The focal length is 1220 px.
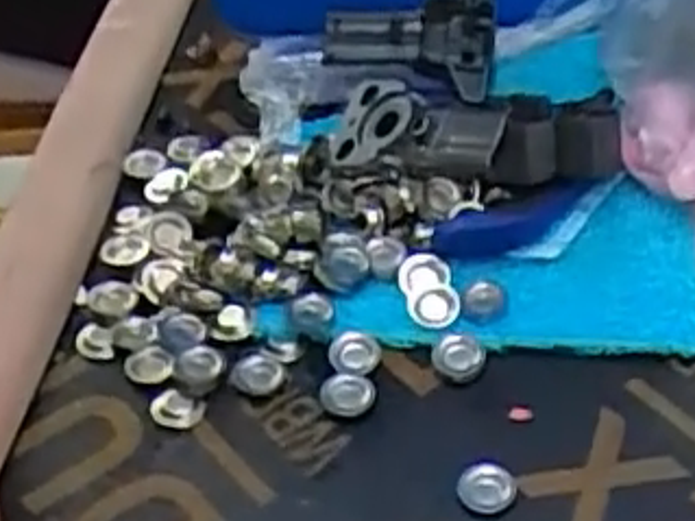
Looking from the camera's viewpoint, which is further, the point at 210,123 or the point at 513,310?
the point at 210,123

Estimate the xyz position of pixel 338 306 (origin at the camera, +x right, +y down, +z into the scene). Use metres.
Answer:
(-0.002, 0.013, 0.349)

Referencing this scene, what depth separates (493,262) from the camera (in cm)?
35.4

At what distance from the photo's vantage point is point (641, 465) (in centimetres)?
31.2

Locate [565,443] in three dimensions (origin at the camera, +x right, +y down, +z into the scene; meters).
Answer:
(0.057, 0.047, 0.315)

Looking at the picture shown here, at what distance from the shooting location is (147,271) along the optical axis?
1.195 ft

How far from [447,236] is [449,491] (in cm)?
8.0

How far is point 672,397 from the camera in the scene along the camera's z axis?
32.8 centimetres

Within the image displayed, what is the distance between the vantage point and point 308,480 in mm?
314

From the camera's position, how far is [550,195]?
0.363m

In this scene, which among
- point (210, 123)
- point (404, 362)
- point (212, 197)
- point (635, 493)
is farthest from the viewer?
point (210, 123)

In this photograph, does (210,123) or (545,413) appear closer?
(545,413)

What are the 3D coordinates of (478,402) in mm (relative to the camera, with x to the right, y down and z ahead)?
(35, 38, 326)

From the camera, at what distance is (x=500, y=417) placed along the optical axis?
320 mm

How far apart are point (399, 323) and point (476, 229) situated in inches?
1.45

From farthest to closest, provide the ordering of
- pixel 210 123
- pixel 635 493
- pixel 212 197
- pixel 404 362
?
pixel 210 123 > pixel 212 197 > pixel 404 362 > pixel 635 493

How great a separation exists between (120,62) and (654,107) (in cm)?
19.5

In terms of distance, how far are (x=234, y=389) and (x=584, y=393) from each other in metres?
0.095

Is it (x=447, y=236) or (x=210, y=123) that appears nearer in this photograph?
(x=447, y=236)

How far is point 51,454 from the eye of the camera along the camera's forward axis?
1.063 ft

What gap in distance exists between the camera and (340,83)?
418 mm

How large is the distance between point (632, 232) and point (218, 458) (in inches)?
5.56
